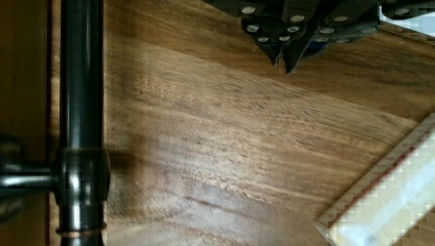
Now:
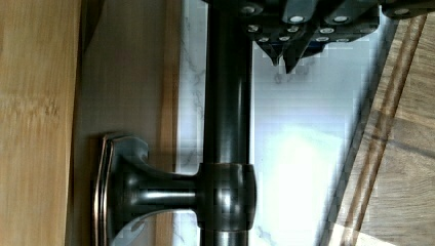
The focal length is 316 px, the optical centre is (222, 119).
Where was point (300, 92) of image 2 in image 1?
out of view
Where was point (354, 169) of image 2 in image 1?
out of view
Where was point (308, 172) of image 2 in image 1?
out of view
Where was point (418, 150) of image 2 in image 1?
hidden
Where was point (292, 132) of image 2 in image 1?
out of view
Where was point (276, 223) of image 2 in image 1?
out of view
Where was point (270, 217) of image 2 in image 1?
out of view
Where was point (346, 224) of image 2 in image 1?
out of view
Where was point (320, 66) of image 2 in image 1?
out of view
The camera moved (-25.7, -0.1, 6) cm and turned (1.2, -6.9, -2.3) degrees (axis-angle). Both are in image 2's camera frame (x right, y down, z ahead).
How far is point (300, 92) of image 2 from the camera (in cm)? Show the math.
Match in image 1: out of view, so can't triangulate
Depth ≈ 21.2 cm
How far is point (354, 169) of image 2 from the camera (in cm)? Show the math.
Match in image 1: out of view, so can't triangulate
Depth ≈ 20.0 cm
